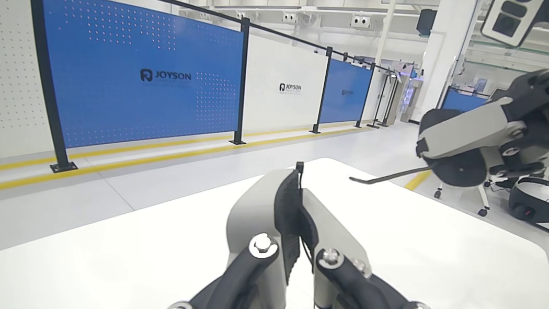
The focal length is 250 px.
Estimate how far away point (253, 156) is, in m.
2.438
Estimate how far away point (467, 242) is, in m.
0.483
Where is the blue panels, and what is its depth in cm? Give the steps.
Pixel: (128, 70)
Opposite edges: (51, 69), (242, 49)
Size in the image = √((242 - 51)² + (69 - 49)²) = 192 px
True size ≈ 138.6 cm
Depth = focal length · true size / size in the image = 250 · 138.6 / 192 = 180.5 cm
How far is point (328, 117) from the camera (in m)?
3.760
